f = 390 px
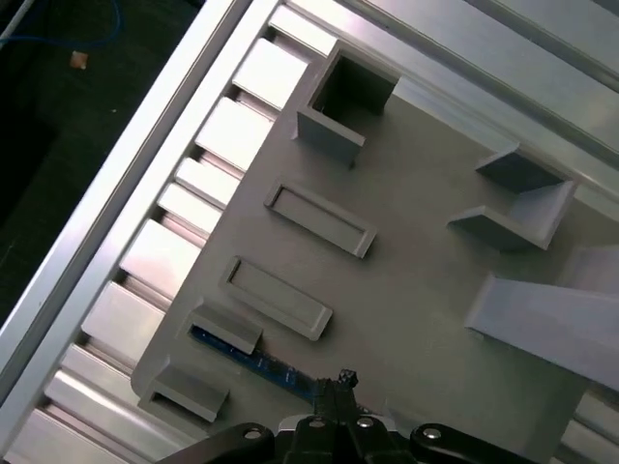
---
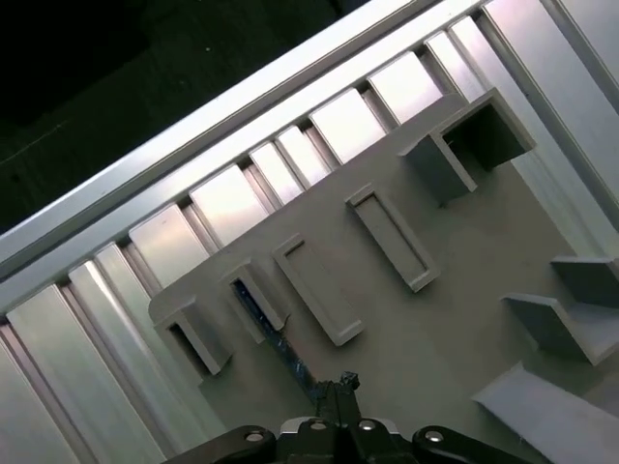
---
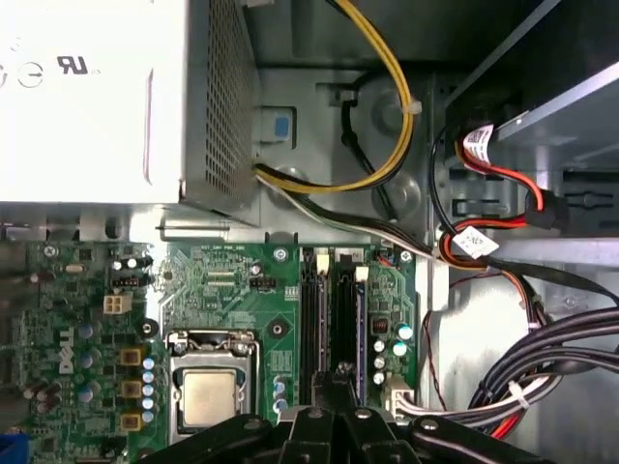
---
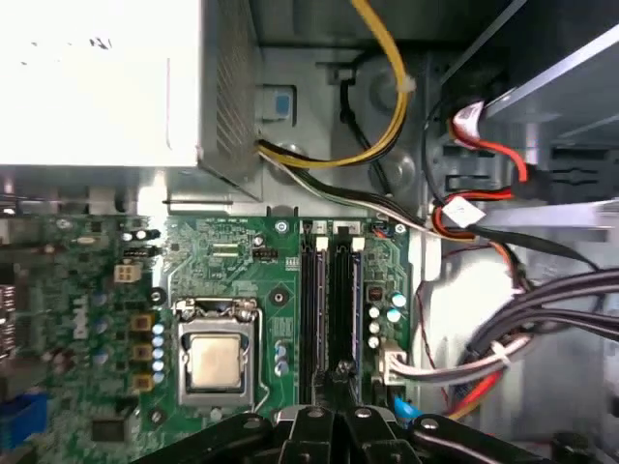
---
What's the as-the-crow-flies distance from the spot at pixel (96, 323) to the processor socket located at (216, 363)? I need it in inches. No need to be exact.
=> The distance is about 3 inches.
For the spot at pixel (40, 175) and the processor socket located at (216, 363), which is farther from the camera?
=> the processor socket located at (216, 363)
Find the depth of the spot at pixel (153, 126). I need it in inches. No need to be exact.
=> Close to 4 inches.
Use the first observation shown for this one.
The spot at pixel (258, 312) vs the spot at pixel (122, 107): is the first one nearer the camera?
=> Yes
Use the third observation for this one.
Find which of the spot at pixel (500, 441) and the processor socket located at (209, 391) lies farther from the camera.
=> The processor socket located at (209, 391) is farther.
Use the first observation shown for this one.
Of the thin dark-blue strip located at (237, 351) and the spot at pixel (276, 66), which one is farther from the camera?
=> I think the spot at pixel (276, 66).
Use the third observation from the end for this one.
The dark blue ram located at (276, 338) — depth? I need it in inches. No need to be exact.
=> Close to 7 inches.
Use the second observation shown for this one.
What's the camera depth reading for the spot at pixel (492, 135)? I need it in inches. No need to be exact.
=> Close to 7 inches.
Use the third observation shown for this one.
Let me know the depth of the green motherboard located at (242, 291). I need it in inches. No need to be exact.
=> It's about 9 inches away.
